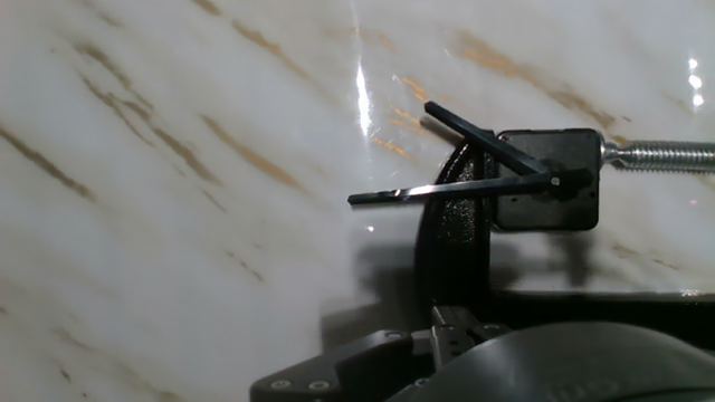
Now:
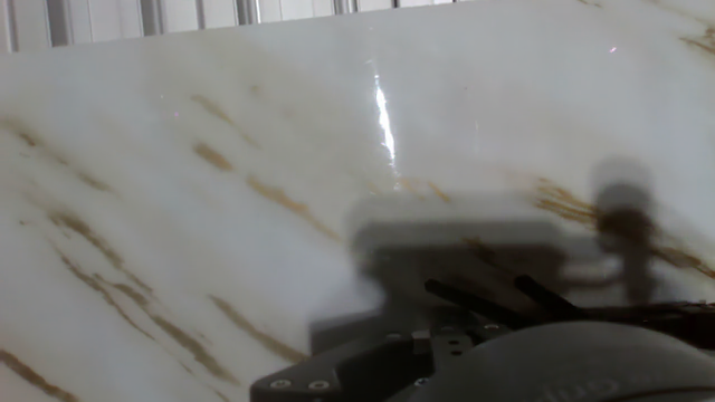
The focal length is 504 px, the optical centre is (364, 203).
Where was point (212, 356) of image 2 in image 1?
[201, 162]
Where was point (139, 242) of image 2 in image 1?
[146, 68]
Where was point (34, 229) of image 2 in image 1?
[63, 53]
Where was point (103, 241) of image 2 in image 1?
[118, 65]
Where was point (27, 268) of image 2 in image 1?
[56, 84]
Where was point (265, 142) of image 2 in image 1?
out of view
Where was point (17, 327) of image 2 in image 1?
[45, 132]
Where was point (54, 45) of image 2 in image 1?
out of view
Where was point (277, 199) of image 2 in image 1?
[258, 38]
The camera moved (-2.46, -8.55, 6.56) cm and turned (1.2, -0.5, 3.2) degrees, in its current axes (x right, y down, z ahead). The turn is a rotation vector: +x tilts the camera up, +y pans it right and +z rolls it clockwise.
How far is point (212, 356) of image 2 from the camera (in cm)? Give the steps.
Same point in image 1: (201, 162)
Lens distortion: small
Corrected for the turn = (201, 162) rotated by (-1.2, 0.5, -3.2) degrees = (204, 182)
Shift in y = 182 - 356 = -174 px
Pixels from centre = 182 - 203 = -21 px
Depth = (focal length × move down - pixels from centre × move ahead) / shift = (504 × (-8.55) - (-21) × 6.56) / (-174) = (-4309.2 - (-137.76)) / (-174) = -4171.44 / (-174) = 24.0 cm
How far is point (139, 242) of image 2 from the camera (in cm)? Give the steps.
Same point in image 1: (146, 68)
Lens distortion: small
Corrected for the turn = (146, 68) rotated by (-1.2, 0.5, -3.2) degrees = (145, 92)
Shift in y = 92 - 242 = -150 px
Pixels from centre = 92 - 203 = -111 px
Depth = (focal length × move down - pixels from centre × move ahead) / shift = (504 × (-8.55) - (-111) × 6.56) / (-150) = (-4309.2 - (-728.16)) / (-150) = -3581.04 / (-150) = 23.9 cm
